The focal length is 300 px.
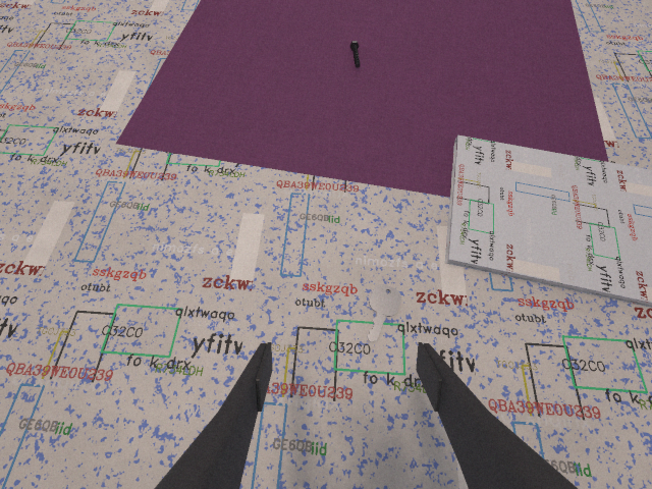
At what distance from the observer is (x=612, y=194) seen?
0.875ft

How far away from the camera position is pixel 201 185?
0.910 ft

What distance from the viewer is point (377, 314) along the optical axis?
9.04 inches

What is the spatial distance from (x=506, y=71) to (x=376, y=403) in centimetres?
37.6

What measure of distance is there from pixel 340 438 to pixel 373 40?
1.349 feet

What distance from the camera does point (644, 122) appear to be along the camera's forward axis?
0.314 m

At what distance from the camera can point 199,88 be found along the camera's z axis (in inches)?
12.89

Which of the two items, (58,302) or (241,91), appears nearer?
(58,302)

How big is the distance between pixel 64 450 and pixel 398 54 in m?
0.466

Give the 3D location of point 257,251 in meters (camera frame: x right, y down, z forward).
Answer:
(-0.058, 0.006, 0.252)

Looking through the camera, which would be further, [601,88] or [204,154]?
[601,88]

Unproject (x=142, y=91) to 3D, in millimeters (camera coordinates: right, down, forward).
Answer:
(-199, -166, 325)

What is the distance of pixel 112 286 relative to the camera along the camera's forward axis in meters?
0.239

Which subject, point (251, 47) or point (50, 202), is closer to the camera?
point (50, 202)

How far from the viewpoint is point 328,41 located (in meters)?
0.361

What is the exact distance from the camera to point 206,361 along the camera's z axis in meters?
0.218

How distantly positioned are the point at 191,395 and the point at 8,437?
0.387 feet
